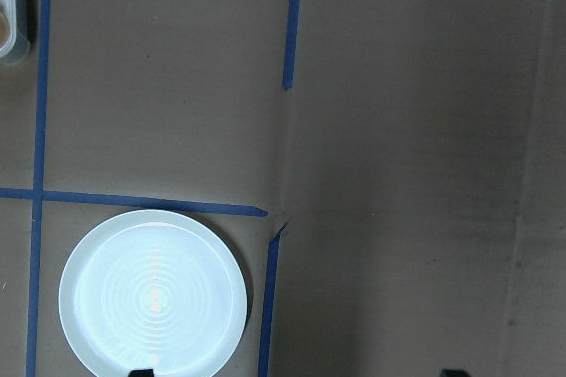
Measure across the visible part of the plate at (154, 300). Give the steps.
Actual size ≈ 18.4 cm
Opposite edges: (60, 284), (245, 318)
Apparent size = √((245 − 60)² + (318 − 284)²) = 188 px
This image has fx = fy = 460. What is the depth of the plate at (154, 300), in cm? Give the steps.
Depth = focal length × actual size ÷ apparent size = 460 × 18.4 ÷ 188 = 45.0 cm
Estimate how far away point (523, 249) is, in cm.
45.0
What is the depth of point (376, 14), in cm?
43.4
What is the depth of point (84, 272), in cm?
45.7
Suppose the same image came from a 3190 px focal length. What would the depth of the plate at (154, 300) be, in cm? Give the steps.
Depth = focal length × actual size ÷ apparent size = 3190 × 18.4 ÷ 188 = 312.2 cm
